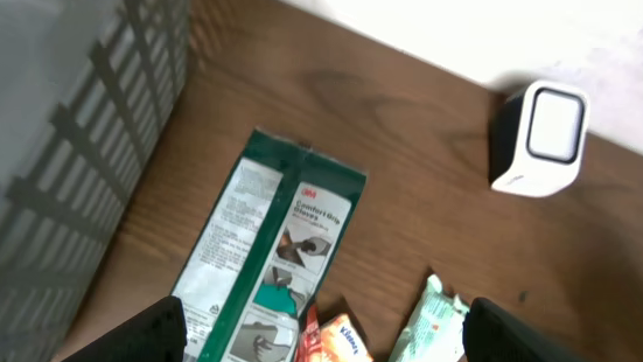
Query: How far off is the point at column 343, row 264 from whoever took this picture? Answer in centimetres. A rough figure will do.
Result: Approximately 42 cm
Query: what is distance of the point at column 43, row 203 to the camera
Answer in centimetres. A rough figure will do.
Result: Approximately 18 cm
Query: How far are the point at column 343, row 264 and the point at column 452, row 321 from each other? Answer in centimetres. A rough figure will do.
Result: Approximately 13 cm
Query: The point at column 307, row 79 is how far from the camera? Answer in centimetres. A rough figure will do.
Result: Approximately 47 cm
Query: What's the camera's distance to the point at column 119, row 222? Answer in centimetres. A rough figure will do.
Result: Approximately 38 cm
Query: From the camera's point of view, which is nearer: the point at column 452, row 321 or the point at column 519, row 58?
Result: The point at column 452, row 321
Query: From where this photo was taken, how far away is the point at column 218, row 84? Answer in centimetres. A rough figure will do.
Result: Approximately 45 cm
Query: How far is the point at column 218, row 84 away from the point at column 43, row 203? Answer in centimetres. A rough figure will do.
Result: Approximately 30 cm
